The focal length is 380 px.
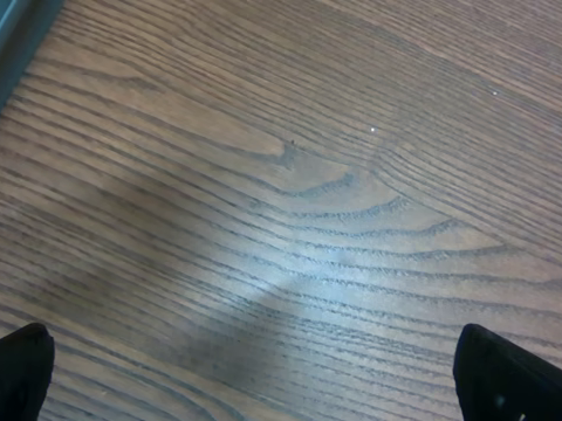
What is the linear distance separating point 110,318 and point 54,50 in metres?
0.138

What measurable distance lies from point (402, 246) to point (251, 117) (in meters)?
0.104

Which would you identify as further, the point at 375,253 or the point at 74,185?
the point at 375,253

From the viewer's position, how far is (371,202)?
20.6cm

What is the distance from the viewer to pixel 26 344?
0.260ft

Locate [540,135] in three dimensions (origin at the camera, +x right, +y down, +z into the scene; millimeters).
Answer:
(152, -44, 235)

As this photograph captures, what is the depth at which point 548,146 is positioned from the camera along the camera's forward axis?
235 millimetres

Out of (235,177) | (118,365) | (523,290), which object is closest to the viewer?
(118,365)

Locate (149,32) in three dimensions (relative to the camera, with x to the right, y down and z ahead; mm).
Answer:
(-71, -95, 197)

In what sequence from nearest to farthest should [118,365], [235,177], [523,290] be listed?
[118,365] → [235,177] → [523,290]

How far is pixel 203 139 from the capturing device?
0.193 m

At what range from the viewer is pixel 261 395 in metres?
0.177

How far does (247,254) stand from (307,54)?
116 mm

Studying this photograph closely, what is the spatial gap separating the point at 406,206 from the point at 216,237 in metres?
0.103

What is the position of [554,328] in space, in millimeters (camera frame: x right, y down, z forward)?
(146, 63, 215)

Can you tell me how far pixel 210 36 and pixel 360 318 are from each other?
16.8cm

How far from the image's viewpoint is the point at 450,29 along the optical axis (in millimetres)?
236

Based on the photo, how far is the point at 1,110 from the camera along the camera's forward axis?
0.174 meters

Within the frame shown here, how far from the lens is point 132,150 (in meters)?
0.185

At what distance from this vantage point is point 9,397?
0.074m

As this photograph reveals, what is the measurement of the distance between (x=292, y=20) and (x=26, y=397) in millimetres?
212

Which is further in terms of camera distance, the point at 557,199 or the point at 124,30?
the point at 557,199

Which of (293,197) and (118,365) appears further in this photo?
(293,197)
